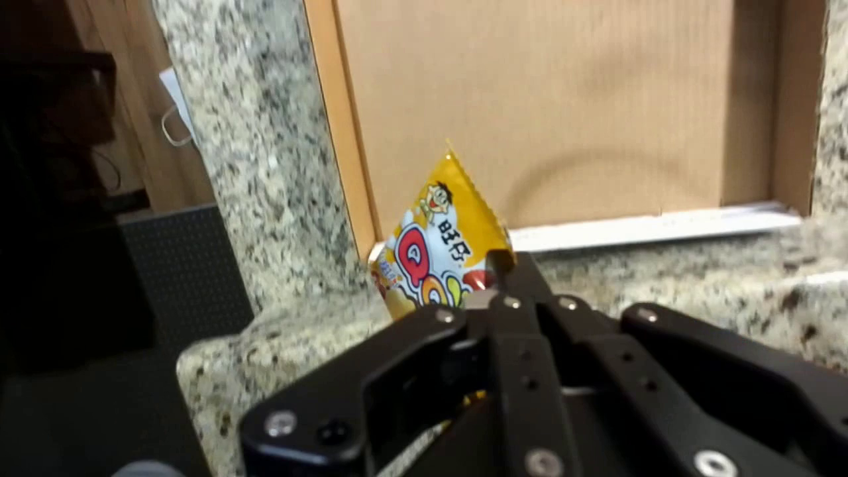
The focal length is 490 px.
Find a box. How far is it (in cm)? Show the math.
Pixel: (623, 108)
Opposite edges: (330, 128), (816, 128)
Size in the image = 816 − 330 = 486 px
Actual size ≈ 33.3 cm
Distance = focal length × actual size ÷ size in the image = 490 × 33.3 ÷ 486 = 33.6 cm
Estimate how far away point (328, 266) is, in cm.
43.7
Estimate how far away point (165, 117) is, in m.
1.258
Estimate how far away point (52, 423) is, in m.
1.581
